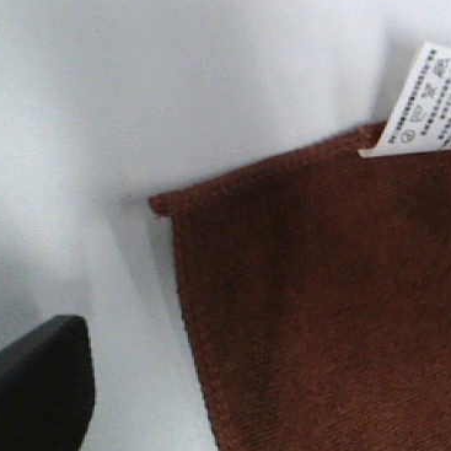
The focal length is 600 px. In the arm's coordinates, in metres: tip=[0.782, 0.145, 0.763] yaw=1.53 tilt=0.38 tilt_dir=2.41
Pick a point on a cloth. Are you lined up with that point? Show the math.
Cloth: at (365, 299)
Where the gripper would land: (275, 309)
Gap right in the picture ≈ 0.025 m
Gap up in the picture ≈ 0.002 m
Picture right, in the arm's axes = (cos(yaw), sin(yaw)) = (cos(1.53), sin(1.53)) = (0.041, 0.999)
Picture up, in the arm's axes = (-sin(yaw), cos(yaw)) = (-0.999, 0.041)
Move = gap right × picture right + gap up × picture up = 0.025 × (0.041, 0.999) + 0.002 × (-0.999, 0.041) = (-0.001, 0.025) m
Target = tip + move = (0.782, 0.145) + (-0.001, 0.025) = (0.781, 0.170) m
Distance to move = √((-0.001)² + 0.025²) = 0.025 m
Lined up (within 0.02 m)? 0.025 ≥ 0.02, so no
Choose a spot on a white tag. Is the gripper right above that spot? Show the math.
White tag: at (450, 90)
Where the gripper would land: (275, 309)
Gap right in the picture ≈ 0.042 m
Gap up in the picture ≈ 0.058 m
Picture right, in the arm's axes = (cos(yaw), sin(yaw)) = (cos(1.53), sin(1.53)) = (0.041, 0.999)
Picture up, in the arm's axes = (-sin(yaw), cos(yaw)) = (-0.999, 0.041)
Move = gap right × picture right + gap up × picture up = 0.042 × (0.041, 0.999) + 0.058 × (-0.999, 0.041) = (-0.056, 0.044) m
Target = tip + move = (0.782, 0.145) + (-0.056, 0.044) = (0.726, 0.189) m
Distance to move = √((-0.056)² + 0.044²) = 0.071 m
Lined up (within 0.02 m)? 0.071 ≥ 0.02, so no
